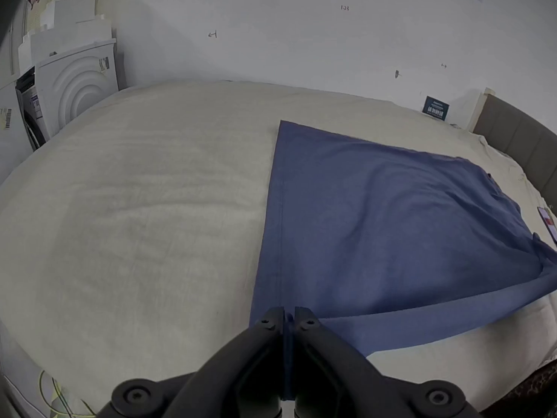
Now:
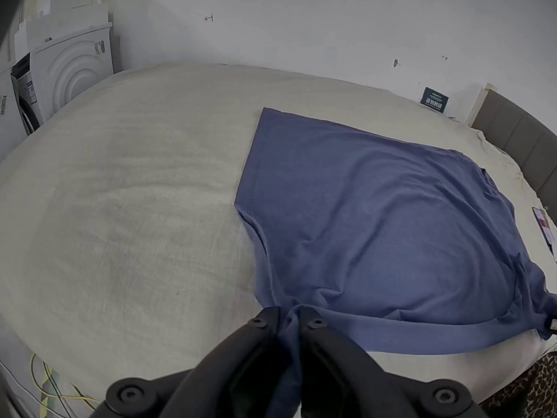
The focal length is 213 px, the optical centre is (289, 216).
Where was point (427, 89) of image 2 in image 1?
[428, 98]
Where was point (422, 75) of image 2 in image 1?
[423, 84]
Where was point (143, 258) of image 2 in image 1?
[175, 278]
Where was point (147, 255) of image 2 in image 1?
[179, 275]
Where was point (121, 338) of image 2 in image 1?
[158, 363]
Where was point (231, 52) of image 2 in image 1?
[235, 68]
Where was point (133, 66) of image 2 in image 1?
[138, 83]
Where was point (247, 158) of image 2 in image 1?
[270, 175]
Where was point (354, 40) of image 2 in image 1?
[355, 52]
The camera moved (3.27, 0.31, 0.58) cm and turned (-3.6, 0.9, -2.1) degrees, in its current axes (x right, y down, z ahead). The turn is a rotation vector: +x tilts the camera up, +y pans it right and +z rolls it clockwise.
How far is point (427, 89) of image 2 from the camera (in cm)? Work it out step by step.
In image 1: (428, 98)
Lens distortion: too large to triangulate
Estimated depth ≈ 90.6 cm
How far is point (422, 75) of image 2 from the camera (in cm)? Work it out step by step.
In image 1: (423, 84)
Lens distortion: too large to triangulate
Estimated depth ≈ 85.5 cm
